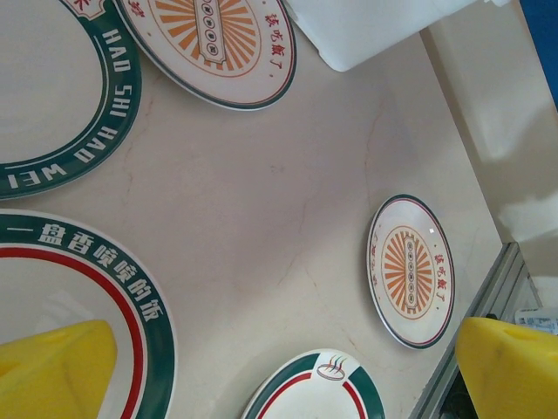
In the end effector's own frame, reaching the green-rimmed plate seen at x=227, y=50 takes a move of 5.1 cm left, 6.8 cm up and 27.5 cm forward.
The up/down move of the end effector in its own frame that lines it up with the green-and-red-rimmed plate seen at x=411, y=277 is 18.4 cm down.
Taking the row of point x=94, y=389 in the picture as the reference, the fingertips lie above it.
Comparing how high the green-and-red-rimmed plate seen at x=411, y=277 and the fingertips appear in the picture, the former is higher.
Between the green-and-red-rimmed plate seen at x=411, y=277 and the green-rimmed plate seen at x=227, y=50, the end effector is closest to the green-rimmed plate.
